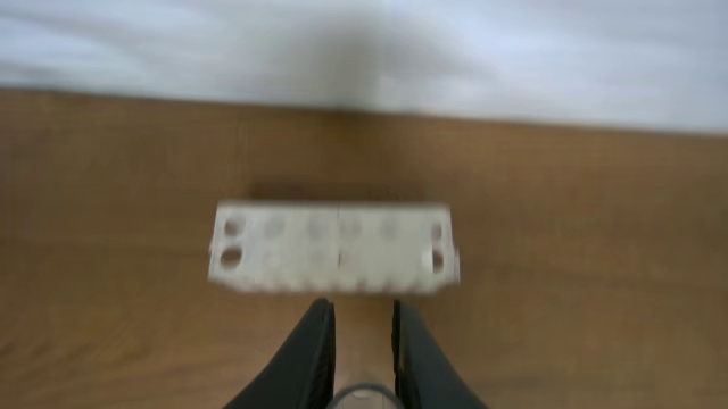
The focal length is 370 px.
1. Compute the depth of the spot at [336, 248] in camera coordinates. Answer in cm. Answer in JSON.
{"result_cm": 27.3}
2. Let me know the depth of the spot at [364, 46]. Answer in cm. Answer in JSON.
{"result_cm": 33.5}
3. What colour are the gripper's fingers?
The gripper's fingers are black.
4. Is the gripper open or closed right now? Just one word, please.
Open
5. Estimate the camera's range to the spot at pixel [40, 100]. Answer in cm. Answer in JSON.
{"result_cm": 40.9}
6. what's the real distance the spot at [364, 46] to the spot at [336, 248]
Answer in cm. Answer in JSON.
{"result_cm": 18.7}
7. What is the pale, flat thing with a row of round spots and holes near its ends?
A pale plate-like piece with holes
